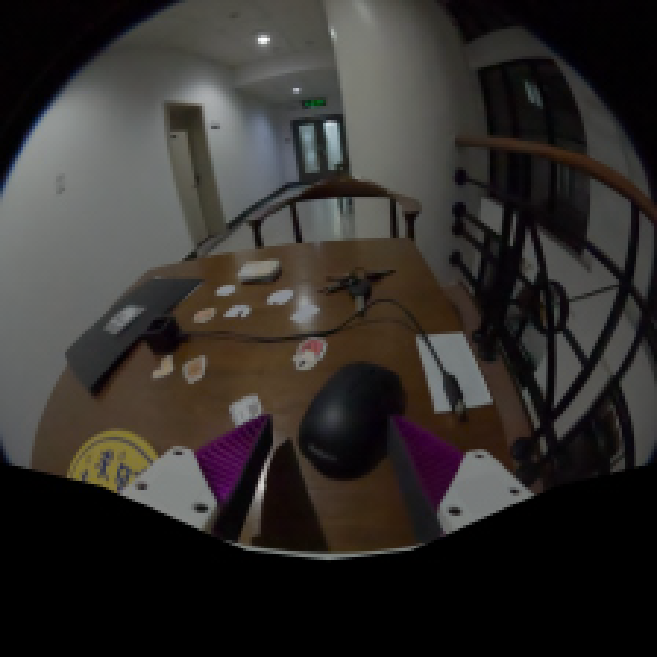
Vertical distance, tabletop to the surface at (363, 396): 4.1 cm.
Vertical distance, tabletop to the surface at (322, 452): 2.4 cm.
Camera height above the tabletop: 19.5 cm.
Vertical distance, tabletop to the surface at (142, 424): 0.0 cm.
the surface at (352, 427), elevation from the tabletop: 3.6 cm.
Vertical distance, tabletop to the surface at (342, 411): 4.1 cm.
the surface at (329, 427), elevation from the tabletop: 3.6 cm.
